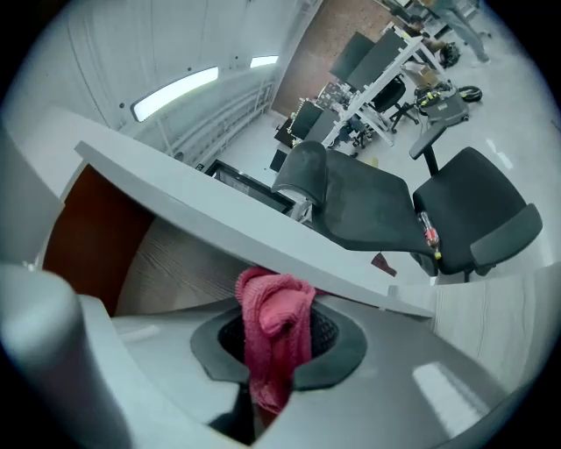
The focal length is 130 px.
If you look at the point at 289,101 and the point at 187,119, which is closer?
the point at 187,119

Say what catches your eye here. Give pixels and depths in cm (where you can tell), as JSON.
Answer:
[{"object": "grey shelf board", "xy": [263, 242]}, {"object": "cloth", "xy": [273, 338], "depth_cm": 7.3}]

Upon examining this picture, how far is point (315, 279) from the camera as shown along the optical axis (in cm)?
8.9

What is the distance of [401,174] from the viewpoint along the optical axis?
50.12 inches

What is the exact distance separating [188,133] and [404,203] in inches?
111.53

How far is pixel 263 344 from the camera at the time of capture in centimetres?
6.9

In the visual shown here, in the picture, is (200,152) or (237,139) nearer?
(200,152)

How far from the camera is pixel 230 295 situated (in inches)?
6.67

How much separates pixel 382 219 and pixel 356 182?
18.1cm

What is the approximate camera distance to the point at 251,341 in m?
0.068

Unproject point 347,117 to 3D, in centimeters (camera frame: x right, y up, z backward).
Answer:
(85.5, 137.1, -133.0)

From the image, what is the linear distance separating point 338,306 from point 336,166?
22.74 inches

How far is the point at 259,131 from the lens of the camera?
3773 mm

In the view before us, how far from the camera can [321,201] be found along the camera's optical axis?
36.7 cm

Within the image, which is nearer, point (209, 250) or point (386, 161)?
point (209, 250)

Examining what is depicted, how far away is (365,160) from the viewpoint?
1.980m

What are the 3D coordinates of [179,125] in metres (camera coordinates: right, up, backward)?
(-1.588, 1.529, -1.487)

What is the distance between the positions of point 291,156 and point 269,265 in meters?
0.478
